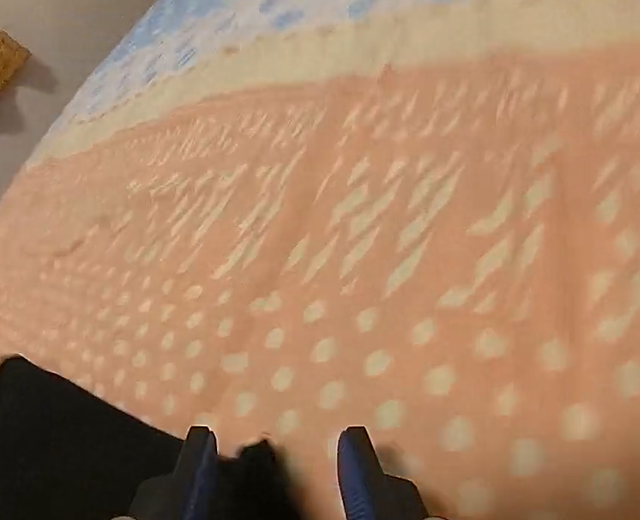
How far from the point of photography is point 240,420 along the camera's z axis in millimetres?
191

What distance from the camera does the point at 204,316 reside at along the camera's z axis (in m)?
0.24

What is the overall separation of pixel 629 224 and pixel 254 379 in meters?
0.17

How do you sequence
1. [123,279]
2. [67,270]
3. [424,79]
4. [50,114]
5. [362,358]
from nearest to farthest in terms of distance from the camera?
1. [362,358]
2. [424,79]
3. [123,279]
4. [67,270]
5. [50,114]

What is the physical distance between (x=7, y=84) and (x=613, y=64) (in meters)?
1.70

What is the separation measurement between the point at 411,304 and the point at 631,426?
0.10 metres

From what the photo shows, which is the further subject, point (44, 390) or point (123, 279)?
point (123, 279)

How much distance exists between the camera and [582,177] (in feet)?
0.55

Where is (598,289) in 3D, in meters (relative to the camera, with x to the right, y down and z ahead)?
(0.098, 0.007, 0.141)

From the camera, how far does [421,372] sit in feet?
0.53

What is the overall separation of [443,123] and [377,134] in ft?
0.13

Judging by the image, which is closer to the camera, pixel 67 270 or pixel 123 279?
pixel 123 279

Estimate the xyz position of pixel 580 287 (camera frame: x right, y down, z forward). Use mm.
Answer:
(92, 7, 145)

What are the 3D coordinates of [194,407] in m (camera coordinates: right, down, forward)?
(-0.060, 0.071, 0.211)

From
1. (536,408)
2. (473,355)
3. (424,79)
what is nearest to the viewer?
(536,408)

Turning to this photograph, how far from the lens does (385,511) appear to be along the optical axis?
0.08 meters

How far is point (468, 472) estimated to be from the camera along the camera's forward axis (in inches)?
5.11

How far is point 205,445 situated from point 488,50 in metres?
0.25

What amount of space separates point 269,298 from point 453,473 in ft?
0.41

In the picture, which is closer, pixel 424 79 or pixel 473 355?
pixel 473 355

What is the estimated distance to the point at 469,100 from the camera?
0.23 metres

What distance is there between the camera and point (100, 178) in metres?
0.43

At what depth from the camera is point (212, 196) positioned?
30.0cm
